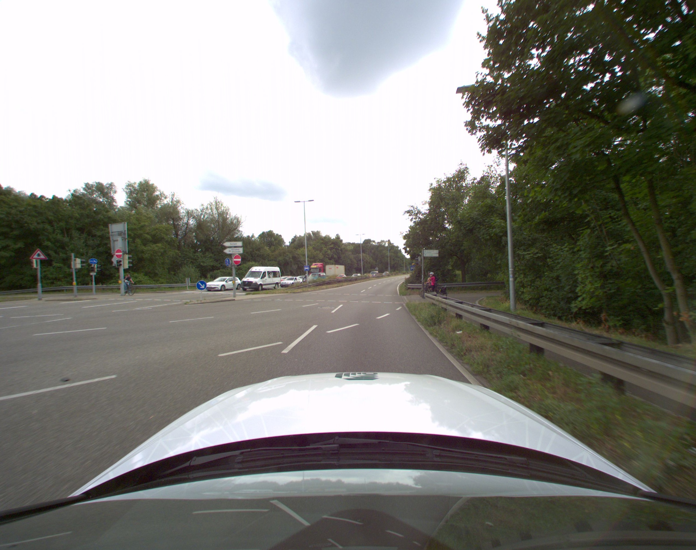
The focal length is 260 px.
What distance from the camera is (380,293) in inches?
879

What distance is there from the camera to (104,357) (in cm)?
491

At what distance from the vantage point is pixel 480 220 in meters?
13.1

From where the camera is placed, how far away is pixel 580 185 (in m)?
5.88

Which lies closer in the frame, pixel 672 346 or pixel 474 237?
pixel 672 346

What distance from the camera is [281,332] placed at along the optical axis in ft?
23.5

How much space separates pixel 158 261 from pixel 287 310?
34.5 m

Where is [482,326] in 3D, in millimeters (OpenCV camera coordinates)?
(3101, 1267, 6245)

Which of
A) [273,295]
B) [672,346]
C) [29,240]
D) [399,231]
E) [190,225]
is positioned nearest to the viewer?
[672,346]

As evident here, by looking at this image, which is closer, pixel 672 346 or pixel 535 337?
pixel 535 337

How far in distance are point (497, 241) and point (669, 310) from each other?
7.76 metres

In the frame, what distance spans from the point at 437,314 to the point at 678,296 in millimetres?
5132

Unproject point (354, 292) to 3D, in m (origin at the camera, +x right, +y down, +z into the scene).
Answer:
(0.10, 1.72, 23.80)

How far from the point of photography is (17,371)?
4.13 metres

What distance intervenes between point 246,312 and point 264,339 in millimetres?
5270

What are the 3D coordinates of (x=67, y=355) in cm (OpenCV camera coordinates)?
(-557, 158, 508)

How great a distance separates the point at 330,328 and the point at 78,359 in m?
5.31

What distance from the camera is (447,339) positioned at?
5.78 meters

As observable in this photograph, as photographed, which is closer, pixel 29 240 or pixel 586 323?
pixel 586 323

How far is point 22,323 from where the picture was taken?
30.2 ft

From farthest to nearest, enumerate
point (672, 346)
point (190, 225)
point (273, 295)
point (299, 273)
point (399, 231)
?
point (299, 273), point (190, 225), point (399, 231), point (273, 295), point (672, 346)

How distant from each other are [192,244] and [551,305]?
58711mm

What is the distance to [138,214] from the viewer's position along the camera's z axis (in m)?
39.7
